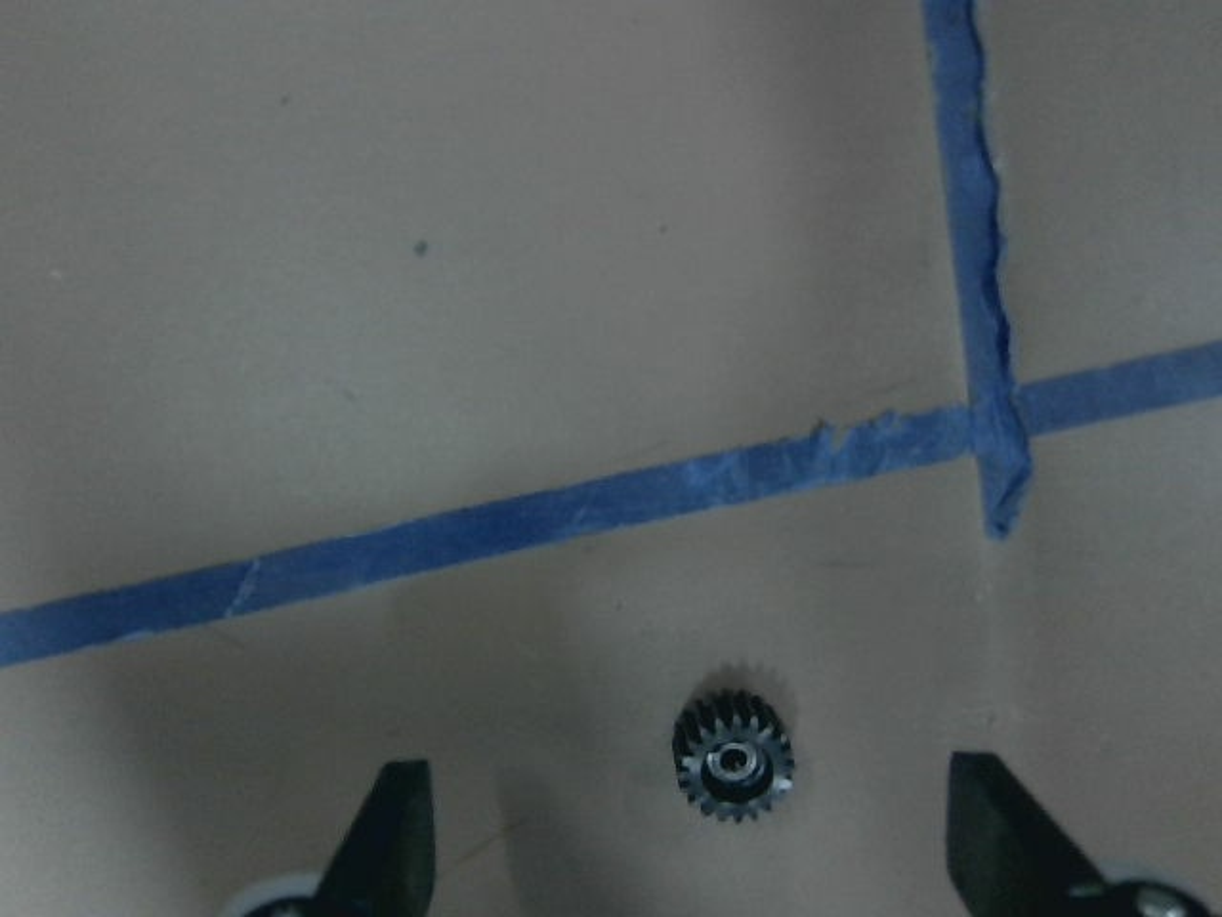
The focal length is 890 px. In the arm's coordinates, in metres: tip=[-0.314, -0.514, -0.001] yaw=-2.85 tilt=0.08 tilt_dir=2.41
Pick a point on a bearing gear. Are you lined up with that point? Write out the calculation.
Bearing gear: pixel (732, 744)
Where the gripper would land: (681, 765)
Offset right in the image ≈ 0.009 m
Offset up in the image ≈ 0.003 m
Image right, in the arm's axes = (cos(yaw), sin(yaw)) = (cos(-2.85), sin(-2.85)) = (-0.958, -0.287)
Image up, in the arm's axes = (-sin(yaw), cos(yaw)) = (0.287, -0.958)
Move = offset right × image right + offset up × image up = 0.009 × (-0.958, -0.287) + 0.003 × (0.287, -0.958) = (-0.008, -0.005) m
Goal = tip + move = (-0.314, -0.514) + (-0.008, -0.005) = (-0.322, -0.519) m
Length of the move = √((-0.008)² + (-0.005)²) = 0.009 m
Lined up (within 0.02 m)? 0.009 < 0.02, so yes
